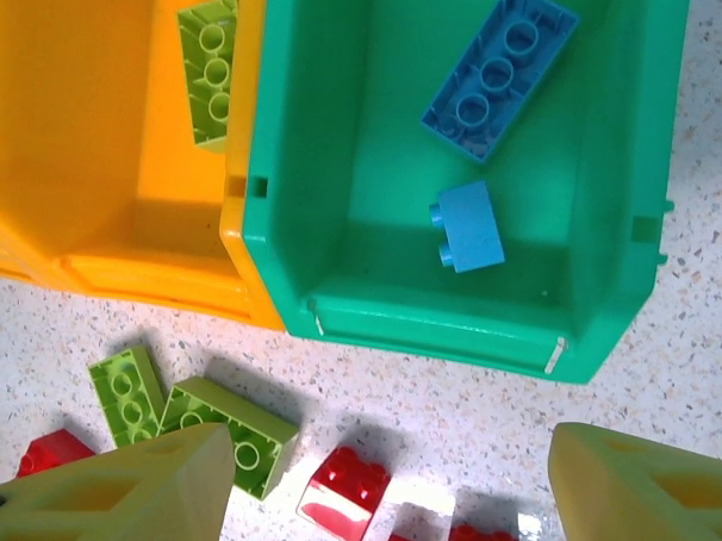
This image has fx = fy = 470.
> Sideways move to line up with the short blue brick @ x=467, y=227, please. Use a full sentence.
Lining my fingers up with the short blue brick @ x=467, y=227 takes a sideways move of 1.2 inches right.
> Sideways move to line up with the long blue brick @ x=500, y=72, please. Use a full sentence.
Lining my fingers up with the long blue brick @ x=500, y=72 takes a sideways move of 1.7 inches right.
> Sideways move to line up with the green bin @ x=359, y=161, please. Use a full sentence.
Lining my fingers up with the green bin takes a sideways move of 0.5 inches left.
